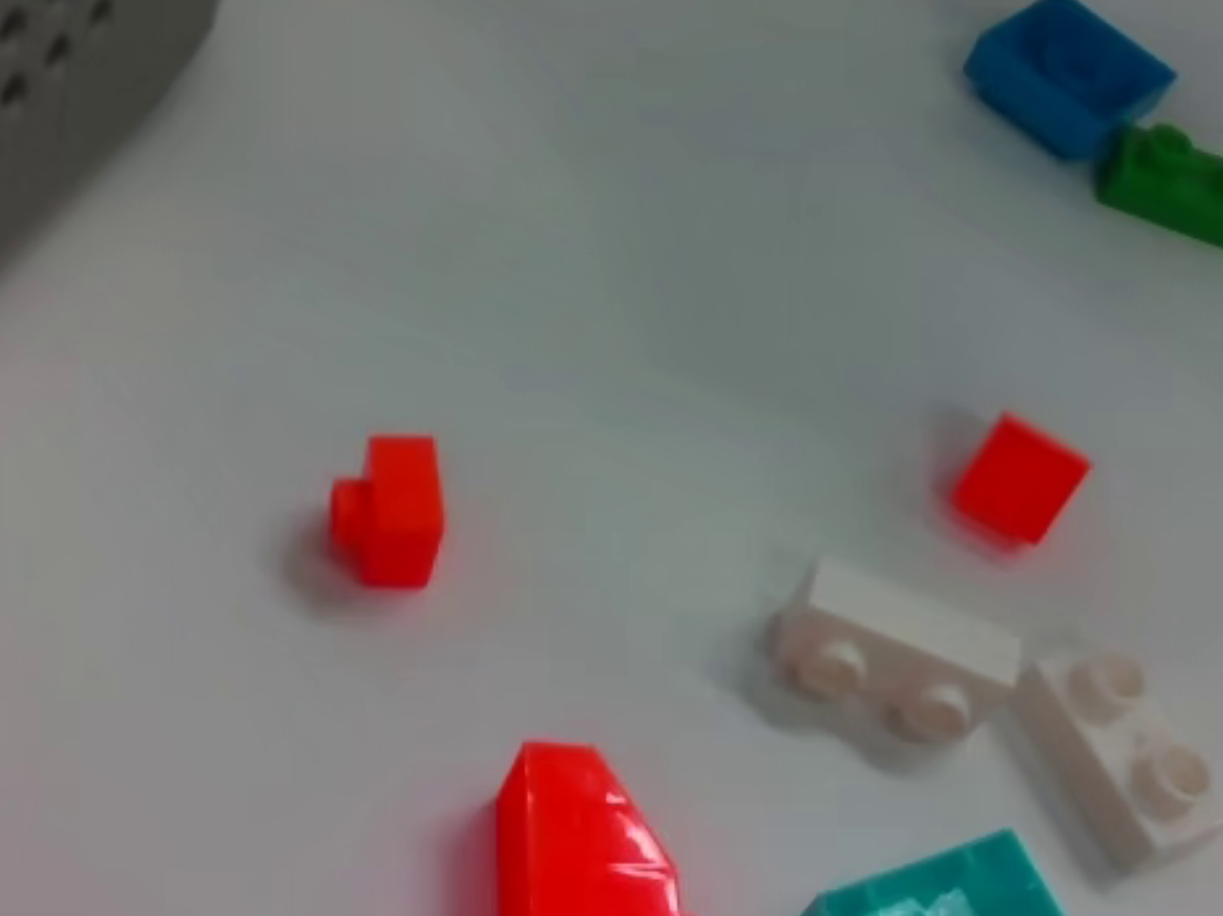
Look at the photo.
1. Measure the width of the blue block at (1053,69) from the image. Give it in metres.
It's about 0.032 metres across.
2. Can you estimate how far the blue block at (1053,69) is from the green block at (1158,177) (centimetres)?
~3.1 centimetres
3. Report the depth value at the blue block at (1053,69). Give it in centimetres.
It's roughly 32.6 centimetres from the lens.
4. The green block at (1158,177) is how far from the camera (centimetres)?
31.5 centimetres.
